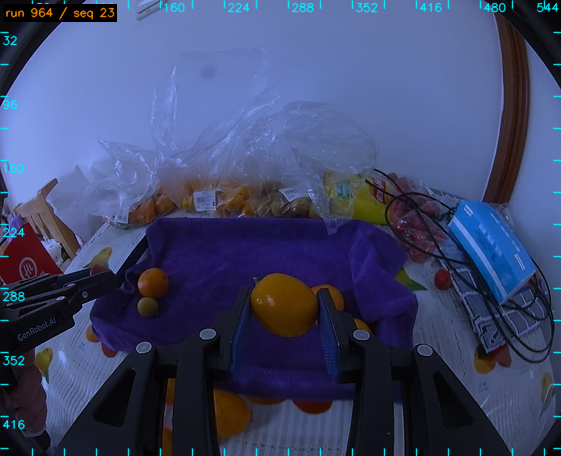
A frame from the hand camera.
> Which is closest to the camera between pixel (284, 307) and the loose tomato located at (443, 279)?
pixel (284, 307)
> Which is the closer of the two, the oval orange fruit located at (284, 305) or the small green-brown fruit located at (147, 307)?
the oval orange fruit
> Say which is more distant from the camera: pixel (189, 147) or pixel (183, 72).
pixel (183, 72)
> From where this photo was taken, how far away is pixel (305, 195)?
34.1 cm
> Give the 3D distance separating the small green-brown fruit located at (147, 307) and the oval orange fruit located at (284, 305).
19.5 cm
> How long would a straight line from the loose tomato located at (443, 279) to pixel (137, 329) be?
38.1 cm
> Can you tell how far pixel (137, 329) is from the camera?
19.6 cm
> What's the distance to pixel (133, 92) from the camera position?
32.5 cm
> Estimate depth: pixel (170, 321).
21.0 cm
